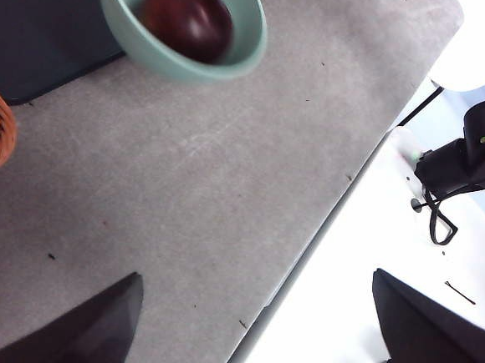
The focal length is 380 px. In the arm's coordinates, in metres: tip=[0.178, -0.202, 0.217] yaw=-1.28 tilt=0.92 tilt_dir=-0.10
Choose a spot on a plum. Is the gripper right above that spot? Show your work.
Plum: at (190, 23)
Going straight down, the gripper lands at: (141, 338)
Gap right in the picture ≈ -0.011 m (as if seen from straight overhead; perspective puts the point's pixel right of the landing spot)
Gap up in the picture ≈ 0.214 m
Picture right, in the arm's axes = (cos(yaw), sin(yaw)) = (cos(-1.28), sin(-1.28)) = (0.287, -0.958)
Picture up, in the arm's axes = (-sin(yaw), cos(yaw)) = (0.958, 0.287)
Move = gap right × picture right + gap up × picture up = -0.011 × (0.287, -0.958) + 0.214 × (0.958, 0.287) = (0.202, 0.072) m
Goal = tip + move = (0.178, -0.202) + (0.202, 0.072) = (0.380, -0.130) m
Distance to move = √(0.202² + 0.072²) = 0.214 m
Lined up (within 0.02 m)? 0.214 ≥ 0.02, so no
